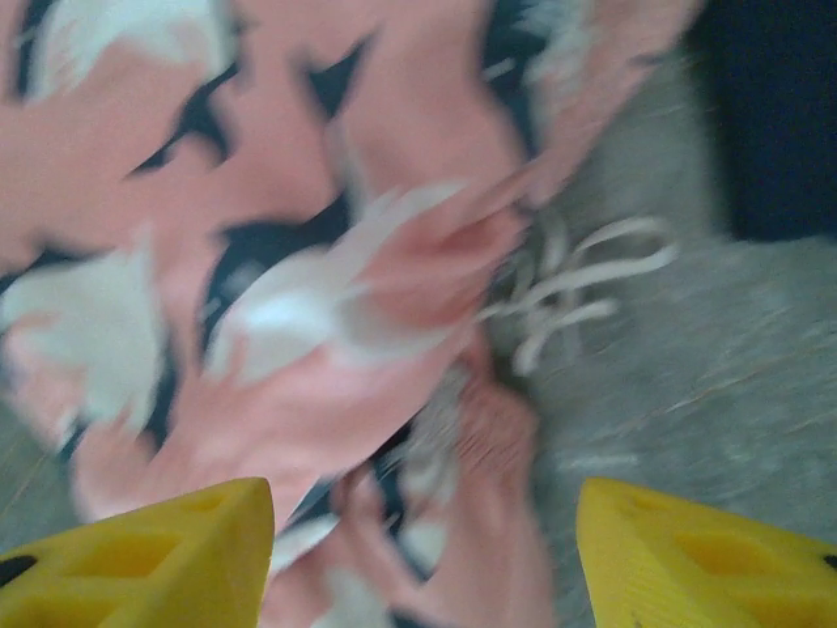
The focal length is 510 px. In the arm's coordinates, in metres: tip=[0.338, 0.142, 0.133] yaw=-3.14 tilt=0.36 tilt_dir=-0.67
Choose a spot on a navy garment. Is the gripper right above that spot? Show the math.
Navy garment: pixel (778, 118)
Where the gripper would land: (508, 334)
Gap right in the image ≈ 0.078 m
Gap up in the image ≈ 0.076 m
Image right, in the arm's axes = (cos(yaw), sin(yaw)) = (cos(-3.14), sin(-3.14)) = (-1.000, -0.002)
Image up, in the arm's axes = (-sin(yaw), cos(yaw)) = (0.002, -1.000)
Move = gap right × image right + gap up × image up = 0.078 × (-1.000, -0.002) + 0.076 × (0.002, -1.000) = (-0.078, -0.076) m
Target = tip + move = (0.338, 0.142) + (-0.078, -0.076) = (0.260, 0.066) m
Distance to move = √((-0.078)² + (-0.076)²) = 0.109 m
Lined up (within 0.02 m)? 0.109 ≥ 0.02, so no
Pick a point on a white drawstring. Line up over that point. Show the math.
White drawstring: pixel (576, 281)
Where the gripper would land: (508, 334)
Gap right in the image ≈ 0.024 m
Gap up in the image ≈ 0.022 m
Image right, in the arm's axes = (cos(yaw), sin(yaw)) = (cos(-3.14), sin(-3.14)) = (-1.000, -0.002)
Image up, in the arm's axes = (-sin(yaw), cos(yaw)) = (0.002, -1.000)
Move = gap right × image right + gap up × image up = 0.024 × (-1.000, -0.002) + 0.022 × (0.002, -1.000) = (-0.024, -0.022) m
Target = tip + move = (0.338, 0.142) + (-0.024, -0.022) = (0.314, 0.120) m
Distance to move = √((-0.024)² + (-0.022)²) = 0.033 m
Lined up before the move (within 0.02 m)? 0.033 ≥ 0.02, so no
